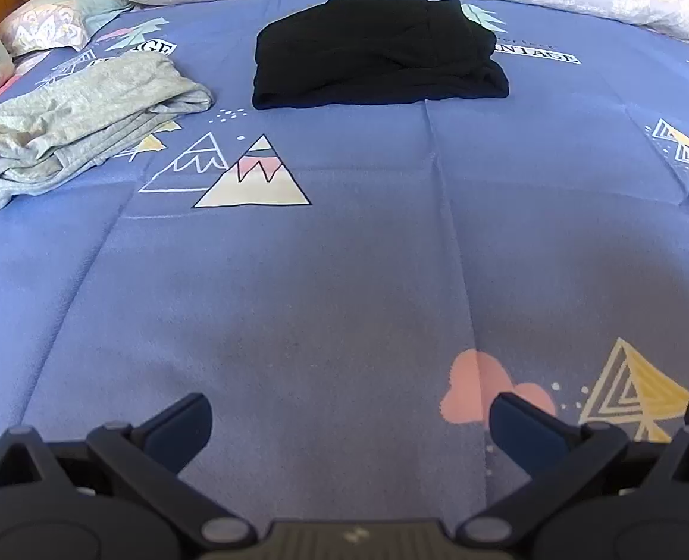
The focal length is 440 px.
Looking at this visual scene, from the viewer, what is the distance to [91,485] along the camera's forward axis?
79 millimetres

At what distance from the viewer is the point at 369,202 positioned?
321 mm

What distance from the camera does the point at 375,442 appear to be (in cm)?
20.2

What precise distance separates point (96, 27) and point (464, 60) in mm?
777

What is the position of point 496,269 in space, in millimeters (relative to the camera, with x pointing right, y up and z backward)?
(97, 7, -274)

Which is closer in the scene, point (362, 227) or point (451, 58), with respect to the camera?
point (362, 227)

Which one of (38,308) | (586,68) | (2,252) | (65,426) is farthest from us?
(586,68)

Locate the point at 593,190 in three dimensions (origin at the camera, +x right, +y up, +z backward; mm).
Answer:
(210, 78, -328)

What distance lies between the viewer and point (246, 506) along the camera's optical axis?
7.13 inches

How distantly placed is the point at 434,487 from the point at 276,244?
0.184m

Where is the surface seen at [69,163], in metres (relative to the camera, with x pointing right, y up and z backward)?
(-0.263, 0.113, -0.356)

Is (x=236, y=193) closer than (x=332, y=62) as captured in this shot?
Yes

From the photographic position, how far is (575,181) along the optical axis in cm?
33.5

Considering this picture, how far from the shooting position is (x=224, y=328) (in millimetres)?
251

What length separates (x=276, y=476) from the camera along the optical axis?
0.628 feet

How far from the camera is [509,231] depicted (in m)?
0.296

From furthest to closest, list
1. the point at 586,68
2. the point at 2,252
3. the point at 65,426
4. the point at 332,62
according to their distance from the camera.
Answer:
the point at 586,68 → the point at 332,62 → the point at 2,252 → the point at 65,426

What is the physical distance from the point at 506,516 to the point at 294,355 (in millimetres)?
185

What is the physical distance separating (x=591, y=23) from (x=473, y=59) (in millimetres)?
481

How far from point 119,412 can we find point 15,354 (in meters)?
0.105

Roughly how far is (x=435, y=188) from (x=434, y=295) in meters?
0.105

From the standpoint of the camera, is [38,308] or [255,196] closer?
[38,308]

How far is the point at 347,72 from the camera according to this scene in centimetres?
41.6
